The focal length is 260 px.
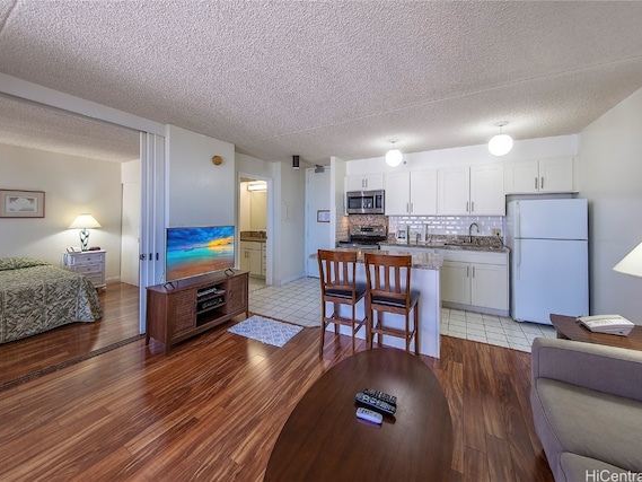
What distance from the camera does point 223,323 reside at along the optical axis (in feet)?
11.1

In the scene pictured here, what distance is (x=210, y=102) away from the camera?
8.23 ft

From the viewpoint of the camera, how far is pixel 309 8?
141 centimetres

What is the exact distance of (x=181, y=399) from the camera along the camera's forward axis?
1.96 m

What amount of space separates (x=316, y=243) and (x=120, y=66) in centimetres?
450

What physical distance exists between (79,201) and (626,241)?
7539mm

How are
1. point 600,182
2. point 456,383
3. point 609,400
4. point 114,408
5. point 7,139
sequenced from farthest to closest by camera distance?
point 7,139, point 600,182, point 456,383, point 114,408, point 609,400

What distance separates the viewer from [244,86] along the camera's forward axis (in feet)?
7.28

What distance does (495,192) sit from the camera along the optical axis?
3858mm

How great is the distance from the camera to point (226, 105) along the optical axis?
2584 mm

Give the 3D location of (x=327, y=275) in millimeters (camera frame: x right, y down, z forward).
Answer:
(63, 355, 2662)

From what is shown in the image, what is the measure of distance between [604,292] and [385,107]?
120 inches

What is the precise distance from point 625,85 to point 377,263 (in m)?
2.55

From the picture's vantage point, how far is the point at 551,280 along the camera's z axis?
3240 mm

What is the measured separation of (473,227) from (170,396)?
14.5 ft

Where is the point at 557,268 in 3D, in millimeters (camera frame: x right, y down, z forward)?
(2837, 325, 3196)

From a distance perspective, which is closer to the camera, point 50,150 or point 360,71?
point 360,71

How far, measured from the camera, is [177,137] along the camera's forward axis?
3183 mm

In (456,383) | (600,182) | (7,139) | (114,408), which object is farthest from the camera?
(7,139)

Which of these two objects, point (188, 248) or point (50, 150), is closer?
point (188, 248)

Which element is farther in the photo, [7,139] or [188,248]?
[7,139]

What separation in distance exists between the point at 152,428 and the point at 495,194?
4.63m

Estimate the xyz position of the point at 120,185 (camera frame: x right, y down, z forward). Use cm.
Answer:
(-405, -111, 520)
